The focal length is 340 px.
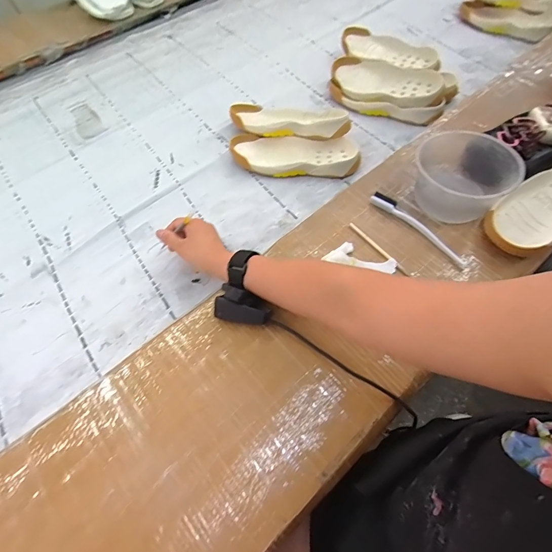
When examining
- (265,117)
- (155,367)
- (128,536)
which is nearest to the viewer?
(128,536)

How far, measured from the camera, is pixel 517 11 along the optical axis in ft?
2.82

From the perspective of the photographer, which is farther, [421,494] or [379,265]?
[379,265]

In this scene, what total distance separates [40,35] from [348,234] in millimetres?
1034

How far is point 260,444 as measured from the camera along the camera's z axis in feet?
1.21

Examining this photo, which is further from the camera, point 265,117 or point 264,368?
point 265,117

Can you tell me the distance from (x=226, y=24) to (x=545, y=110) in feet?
2.77

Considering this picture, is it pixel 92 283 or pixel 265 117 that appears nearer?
pixel 92 283

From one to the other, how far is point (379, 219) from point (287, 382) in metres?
0.28

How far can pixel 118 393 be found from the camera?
1.330 ft

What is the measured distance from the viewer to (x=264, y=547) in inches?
12.86

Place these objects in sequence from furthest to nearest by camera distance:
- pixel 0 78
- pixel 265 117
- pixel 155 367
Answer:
pixel 0 78 → pixel 265 117 → pixel 155 367

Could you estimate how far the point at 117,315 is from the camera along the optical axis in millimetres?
496

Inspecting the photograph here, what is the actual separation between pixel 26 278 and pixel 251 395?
42.3 cm

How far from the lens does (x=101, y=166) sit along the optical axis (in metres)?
0.66

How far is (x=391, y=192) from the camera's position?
54.2 centimetres

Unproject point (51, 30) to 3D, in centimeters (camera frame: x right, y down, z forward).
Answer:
(-61.0, -66.8, 92.0)

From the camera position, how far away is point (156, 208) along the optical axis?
599mm

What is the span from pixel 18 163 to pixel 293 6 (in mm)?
863

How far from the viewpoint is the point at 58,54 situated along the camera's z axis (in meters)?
0.86

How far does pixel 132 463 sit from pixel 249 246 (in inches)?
12.84

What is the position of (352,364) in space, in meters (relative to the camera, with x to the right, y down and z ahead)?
(0.094, 0.109, 0.415)

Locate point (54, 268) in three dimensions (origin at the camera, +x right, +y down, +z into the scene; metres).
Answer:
(-0.358, -0.012, 0.548)
